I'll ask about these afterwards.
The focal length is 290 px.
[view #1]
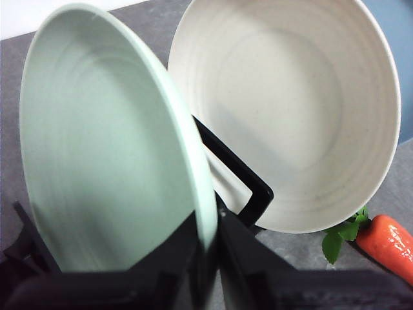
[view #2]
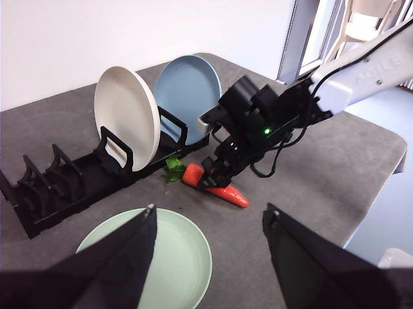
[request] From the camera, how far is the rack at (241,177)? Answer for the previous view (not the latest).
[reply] 10.1 inches.
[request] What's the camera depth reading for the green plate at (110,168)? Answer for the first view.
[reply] 7.5 inches.
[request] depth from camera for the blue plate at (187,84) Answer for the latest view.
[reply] 26.8 inches.
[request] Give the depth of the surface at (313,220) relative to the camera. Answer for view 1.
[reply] 9.0 inches.
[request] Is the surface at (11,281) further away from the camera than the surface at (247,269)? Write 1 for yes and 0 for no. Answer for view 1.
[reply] 1
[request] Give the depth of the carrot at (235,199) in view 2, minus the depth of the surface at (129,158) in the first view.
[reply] 14.5 inches.
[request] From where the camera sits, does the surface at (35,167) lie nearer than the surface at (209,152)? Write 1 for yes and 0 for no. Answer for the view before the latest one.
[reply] 1
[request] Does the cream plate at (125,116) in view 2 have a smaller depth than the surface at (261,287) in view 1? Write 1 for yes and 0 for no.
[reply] 0
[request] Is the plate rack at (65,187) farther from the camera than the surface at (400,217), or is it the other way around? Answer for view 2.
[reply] The surface at (400,217).
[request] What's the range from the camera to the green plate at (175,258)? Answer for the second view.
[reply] 18.2 inches.
